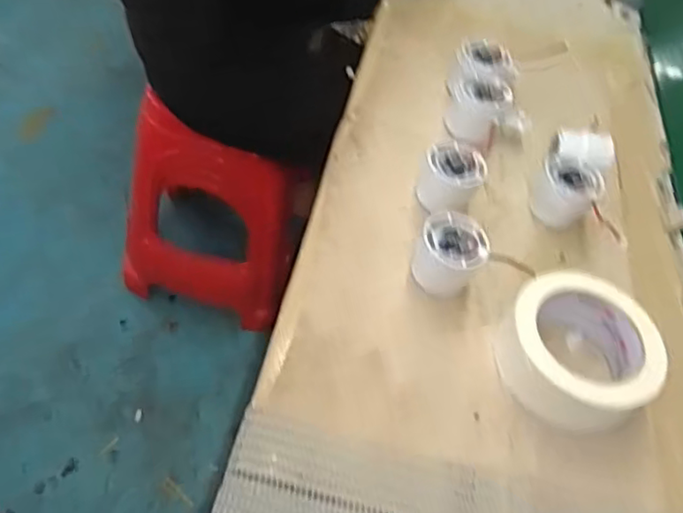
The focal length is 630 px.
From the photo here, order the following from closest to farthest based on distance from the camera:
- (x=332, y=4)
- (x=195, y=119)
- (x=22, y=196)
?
(x=332, y=4), (x=195, y=119), (x=22, y=196)

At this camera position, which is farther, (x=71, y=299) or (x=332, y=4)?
(x=71, y=299)

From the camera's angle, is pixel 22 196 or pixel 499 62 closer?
pixel 499 62

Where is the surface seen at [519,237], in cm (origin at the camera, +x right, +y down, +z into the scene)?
(16.5, -1.8, 59.9)

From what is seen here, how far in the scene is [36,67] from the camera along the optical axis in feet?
5.787

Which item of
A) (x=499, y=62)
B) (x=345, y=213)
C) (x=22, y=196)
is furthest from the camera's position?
(x=22, y=196)

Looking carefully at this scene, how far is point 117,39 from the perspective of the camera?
6.037 feet

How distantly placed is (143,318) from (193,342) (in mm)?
124

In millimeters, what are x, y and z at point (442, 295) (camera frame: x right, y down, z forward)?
(84, 32, 538)

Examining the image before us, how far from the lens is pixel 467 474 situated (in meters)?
0.450

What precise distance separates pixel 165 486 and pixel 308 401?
727 millimetres

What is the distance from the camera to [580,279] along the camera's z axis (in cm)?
51.2

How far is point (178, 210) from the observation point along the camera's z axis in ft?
4.396

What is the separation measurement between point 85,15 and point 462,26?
5.141ft

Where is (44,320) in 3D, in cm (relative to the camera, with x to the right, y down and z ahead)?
(-61.2, 13.2, 128.0)

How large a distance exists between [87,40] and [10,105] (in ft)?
1.144

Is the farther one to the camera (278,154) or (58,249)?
(58,249)

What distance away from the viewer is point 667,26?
6.513 ft

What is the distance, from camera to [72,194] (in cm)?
147.4

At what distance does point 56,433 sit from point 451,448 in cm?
91.5

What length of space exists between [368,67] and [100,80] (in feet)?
4.192

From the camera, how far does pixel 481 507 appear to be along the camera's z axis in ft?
1.437

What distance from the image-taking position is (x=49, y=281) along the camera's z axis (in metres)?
1.343
